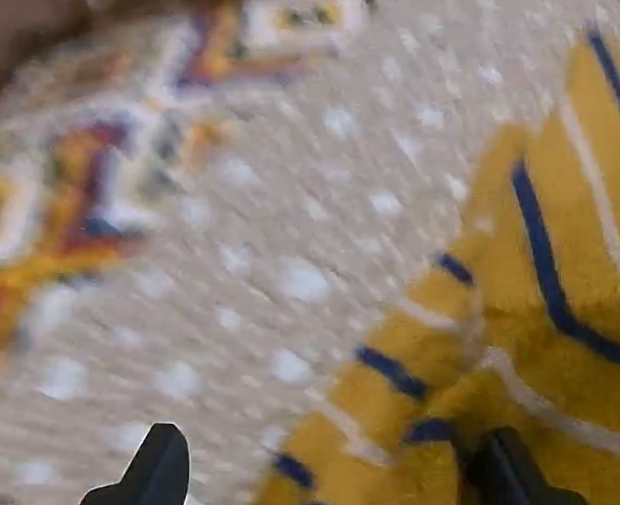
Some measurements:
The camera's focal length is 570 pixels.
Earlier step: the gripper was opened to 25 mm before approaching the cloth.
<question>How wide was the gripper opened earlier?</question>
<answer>The gripper was opened to 25 mm.</answer>
<question>Find the depth of the beige dotted quilt located at [248, 241].</question>
<answer>9.0in</answer>
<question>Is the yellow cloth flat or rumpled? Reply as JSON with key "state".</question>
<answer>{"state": "rumpled"}</answer>
<question>Give the depth of the spot at pixel [215, 172] relative to the camera.</question>
<answer>10.1in</answer>
<question>How much more distant from the viewpoint is the spot at pixel [613, 99] than the spot at pixel [344, 444]?</question>
<answer>1.3in</answer>
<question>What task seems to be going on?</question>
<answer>The gripper seems to be handling a striped mustard-yellow cloth, perhaps to pick it up or fold it.</answer>
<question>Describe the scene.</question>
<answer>A mustard-yellow cloth with navy and pale stripes lies on a beige fabric surface with white dots. A colorful geometric pattern in orange, red, white and blue is at the upper left. Two dark gripper fingertips show at the bottom edge.</answer>
<question>Which is the far one, the spot at pixel [198, 121] or the spot at pixel [11, 36]?</question>
<answer>the spot at pixel [11, 36]</answer>
